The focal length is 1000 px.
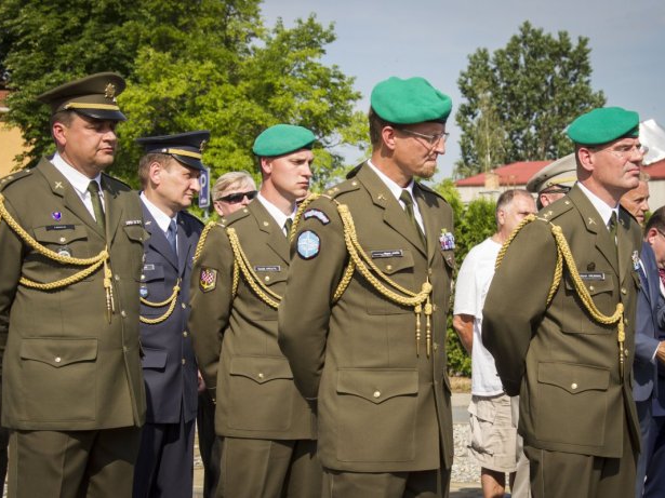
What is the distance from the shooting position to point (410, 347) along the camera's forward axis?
3978 mm

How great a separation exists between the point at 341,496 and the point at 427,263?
99cm

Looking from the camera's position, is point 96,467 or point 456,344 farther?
point 456,344

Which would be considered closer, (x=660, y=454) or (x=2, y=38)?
(x=660, y=454)

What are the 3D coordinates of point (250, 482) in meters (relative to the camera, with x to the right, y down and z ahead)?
(-0.42, 1.20, 5.16)

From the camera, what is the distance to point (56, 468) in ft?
15.0

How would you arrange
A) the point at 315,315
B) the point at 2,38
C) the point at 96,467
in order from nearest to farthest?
the point at 315,315 → the point at 96,467 → the point at 2,38

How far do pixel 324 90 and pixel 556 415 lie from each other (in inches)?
1098

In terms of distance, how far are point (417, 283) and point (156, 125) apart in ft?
91.4

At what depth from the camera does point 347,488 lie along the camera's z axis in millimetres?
3914

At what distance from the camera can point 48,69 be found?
108 feet

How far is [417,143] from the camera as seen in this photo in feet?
13.3

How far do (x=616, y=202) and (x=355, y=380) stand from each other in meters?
1.60

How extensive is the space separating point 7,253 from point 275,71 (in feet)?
86.8

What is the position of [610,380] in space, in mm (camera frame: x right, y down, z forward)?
(1211, 575, 4357)

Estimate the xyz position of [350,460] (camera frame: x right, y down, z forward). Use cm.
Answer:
(7, 82, 389)

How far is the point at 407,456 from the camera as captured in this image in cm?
389

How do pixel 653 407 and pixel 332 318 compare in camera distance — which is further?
pixel 653 407

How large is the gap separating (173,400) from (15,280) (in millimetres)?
1471

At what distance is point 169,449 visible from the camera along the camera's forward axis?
5.88 meters

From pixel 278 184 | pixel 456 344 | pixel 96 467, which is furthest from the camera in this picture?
pixel 456 344

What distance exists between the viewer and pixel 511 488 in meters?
6.99

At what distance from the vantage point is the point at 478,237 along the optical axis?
15.6m
